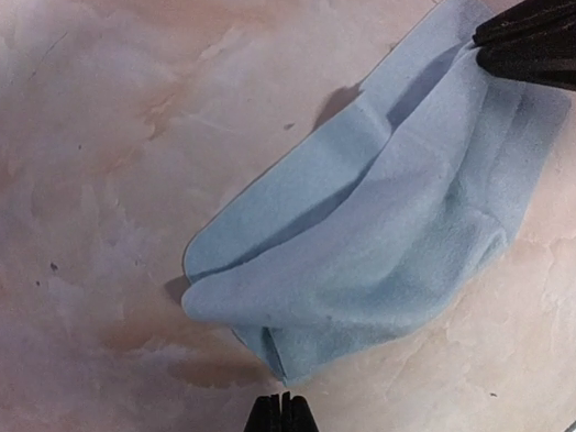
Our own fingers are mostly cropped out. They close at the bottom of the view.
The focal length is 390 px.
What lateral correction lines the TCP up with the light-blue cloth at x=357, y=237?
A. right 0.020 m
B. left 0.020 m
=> A
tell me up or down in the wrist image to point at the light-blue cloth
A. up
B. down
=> A
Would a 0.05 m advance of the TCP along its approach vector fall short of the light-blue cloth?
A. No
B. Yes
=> A
